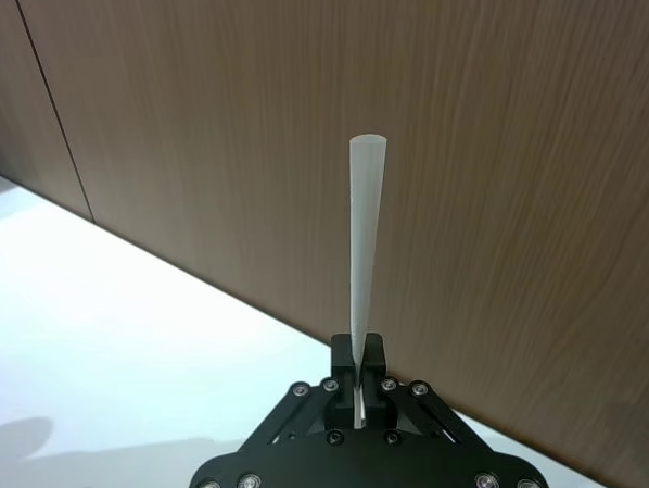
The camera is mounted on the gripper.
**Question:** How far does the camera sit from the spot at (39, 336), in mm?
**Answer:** Close to 468 mm.

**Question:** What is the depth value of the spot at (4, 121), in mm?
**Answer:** Somewhere near 654 mm.

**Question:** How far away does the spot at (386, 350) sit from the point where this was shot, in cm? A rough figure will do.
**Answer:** About 42 cm from the camera.

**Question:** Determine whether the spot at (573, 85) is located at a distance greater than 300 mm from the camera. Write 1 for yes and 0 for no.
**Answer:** 0

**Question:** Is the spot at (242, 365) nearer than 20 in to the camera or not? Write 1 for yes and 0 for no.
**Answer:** 1

